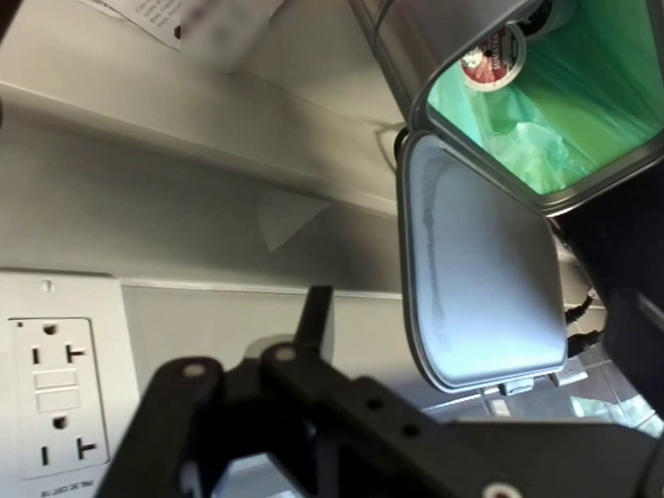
At what distance from the camera does the lid @ (486,277) appear? Roughly is fine.

Around 25 cm.

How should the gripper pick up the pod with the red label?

By its rim, gently, without snagging the liner

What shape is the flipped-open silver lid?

Rectangular with rounded corners

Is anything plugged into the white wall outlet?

No, both sockets are empty

From the camera, how far is the red-topped pod @ (494,59)? Roughly is fine.

Around 35 cm.

How far off is the spot at (355,337) from whoever took this picture? Roughly is fine.

Around 39 cm.

